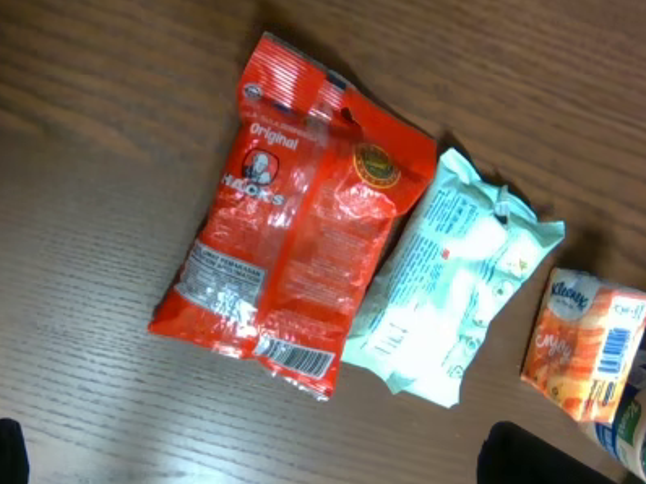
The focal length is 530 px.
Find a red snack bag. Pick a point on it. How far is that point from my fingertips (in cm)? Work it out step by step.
Where the fingertips would meet: at (243, 450), depth ≈ 9.5 cm
Red snack bag: at (330, 168), depth ≈ 26.0 cm
Ahead = object depth - fingertip depth = 26.0 - 9.5 = 16.5 cm
Right of the fingertips ≈ 4.1 cm
Down from the fingertips ≈ -8.1 cm
Distance = sqrt(ahead^2 + right^2 + down^2) = sqrt(16.5^2 + 4.1^2 + (-8.1)^2) = 18.8 cm
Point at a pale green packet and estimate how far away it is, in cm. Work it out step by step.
Position in the image: (474, 247)
Edge pixels: (383, 380), (507, 189)
Size in pixels = sqrt((507 - 383)^2 + (380 - 189)^2) = 228 px
Real size ≈ 12.8 cm
Depth = focal length * real size / size in pixels = 530 * 12.8 / 228 = 29.8 cm
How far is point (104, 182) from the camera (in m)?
0.287
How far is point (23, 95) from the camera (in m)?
0.273
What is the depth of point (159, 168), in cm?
28.7
